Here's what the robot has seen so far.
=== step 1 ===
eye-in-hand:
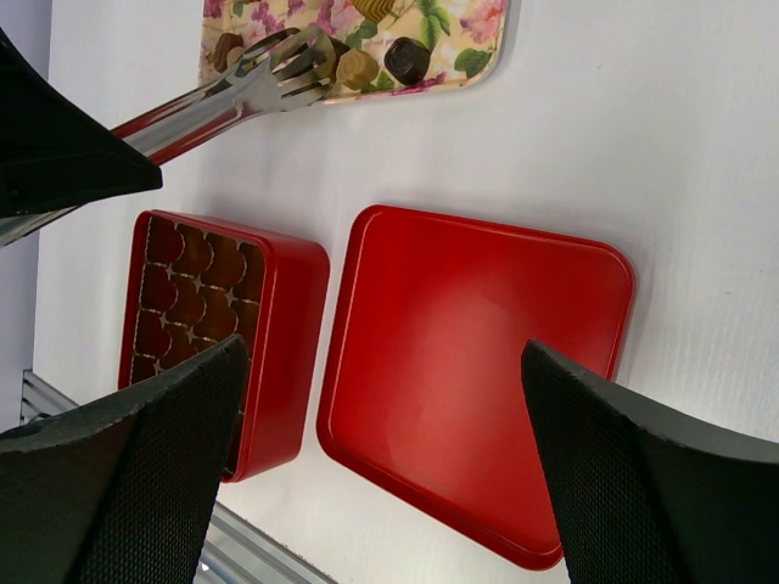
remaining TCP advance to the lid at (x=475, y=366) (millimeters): 70
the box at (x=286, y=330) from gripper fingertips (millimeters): 200
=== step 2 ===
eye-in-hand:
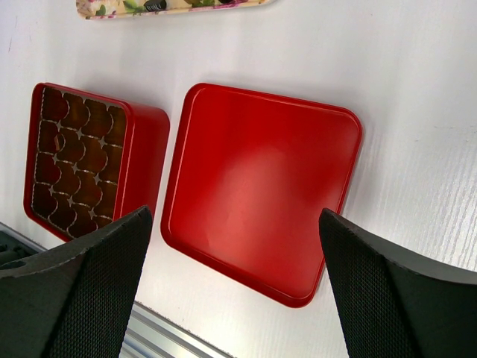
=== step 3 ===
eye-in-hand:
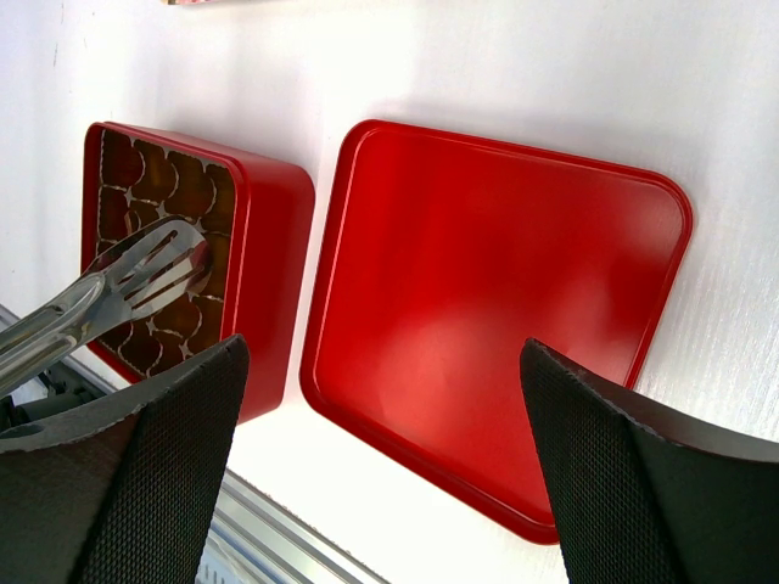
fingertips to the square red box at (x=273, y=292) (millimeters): 169
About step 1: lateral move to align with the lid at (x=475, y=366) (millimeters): 54 to the right
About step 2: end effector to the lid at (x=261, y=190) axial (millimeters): 93
